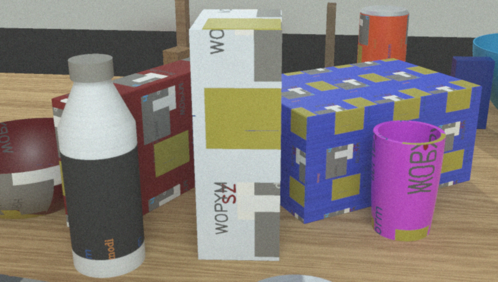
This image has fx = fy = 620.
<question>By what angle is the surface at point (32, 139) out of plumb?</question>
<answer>18°</answer>
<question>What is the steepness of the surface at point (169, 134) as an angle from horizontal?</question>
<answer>90°</answer>
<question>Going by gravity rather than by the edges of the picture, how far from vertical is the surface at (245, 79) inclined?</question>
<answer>0°</answer>
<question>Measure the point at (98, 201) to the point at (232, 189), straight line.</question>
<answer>96mm</answer>
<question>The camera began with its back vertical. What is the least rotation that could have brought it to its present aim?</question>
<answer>21°</answer>
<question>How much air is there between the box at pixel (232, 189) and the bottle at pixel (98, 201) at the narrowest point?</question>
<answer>42mm</answer>
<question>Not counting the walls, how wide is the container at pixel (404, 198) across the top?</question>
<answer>49mm</answer>
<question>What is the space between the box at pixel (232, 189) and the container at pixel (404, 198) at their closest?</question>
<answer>75mm</answer>
